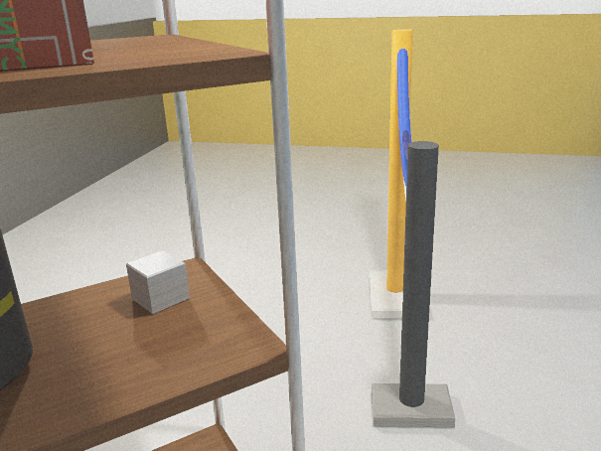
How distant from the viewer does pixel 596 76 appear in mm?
1319

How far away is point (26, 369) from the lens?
36.8 centimetres

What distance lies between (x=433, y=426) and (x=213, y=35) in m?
1.22

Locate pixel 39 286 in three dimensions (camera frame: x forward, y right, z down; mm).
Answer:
(888, -396, 93)

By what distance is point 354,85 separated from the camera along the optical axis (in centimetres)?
147.1

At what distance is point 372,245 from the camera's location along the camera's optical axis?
97.2 centimetres

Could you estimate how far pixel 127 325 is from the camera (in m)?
0.41

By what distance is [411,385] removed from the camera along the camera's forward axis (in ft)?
1.88

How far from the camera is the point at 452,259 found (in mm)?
913

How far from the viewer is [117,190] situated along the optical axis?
1288mm

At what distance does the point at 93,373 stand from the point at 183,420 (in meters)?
0.27

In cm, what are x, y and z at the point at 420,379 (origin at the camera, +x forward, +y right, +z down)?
(57.2, 11.9, 15.3)

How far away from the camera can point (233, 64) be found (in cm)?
28.9

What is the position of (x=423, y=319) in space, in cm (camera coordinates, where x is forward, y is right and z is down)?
(54.4, 11.6, 8.9)
